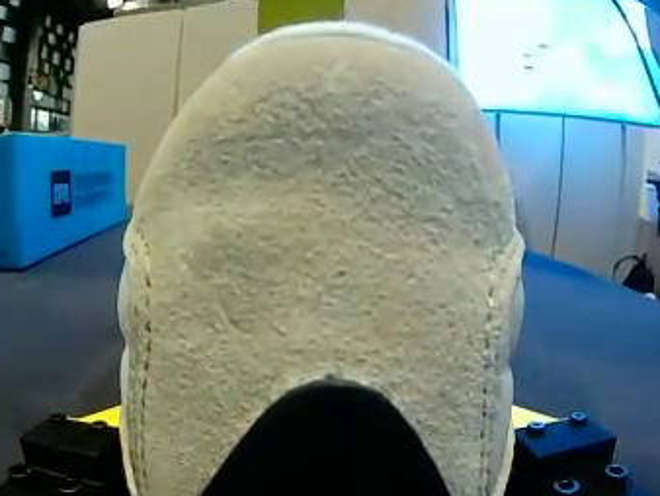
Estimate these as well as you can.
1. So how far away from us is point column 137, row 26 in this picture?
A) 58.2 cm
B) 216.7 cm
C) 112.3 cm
B)
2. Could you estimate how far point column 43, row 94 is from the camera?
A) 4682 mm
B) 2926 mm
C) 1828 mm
A)
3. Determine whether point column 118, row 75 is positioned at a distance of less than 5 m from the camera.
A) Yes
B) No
A)
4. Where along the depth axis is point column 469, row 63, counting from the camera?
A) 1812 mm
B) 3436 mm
A)
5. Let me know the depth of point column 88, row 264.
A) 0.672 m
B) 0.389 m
B)
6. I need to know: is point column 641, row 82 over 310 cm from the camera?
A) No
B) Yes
A)
